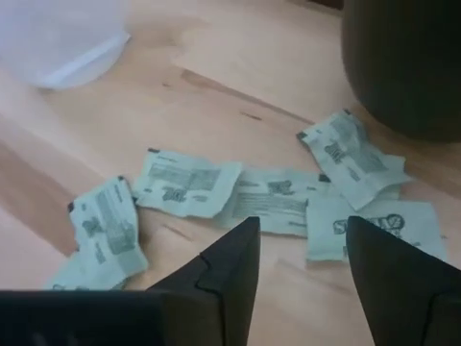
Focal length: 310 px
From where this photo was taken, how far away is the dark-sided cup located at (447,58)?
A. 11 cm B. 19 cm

A

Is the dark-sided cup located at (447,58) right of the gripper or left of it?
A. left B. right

B

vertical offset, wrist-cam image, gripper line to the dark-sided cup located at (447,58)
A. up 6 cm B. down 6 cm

A

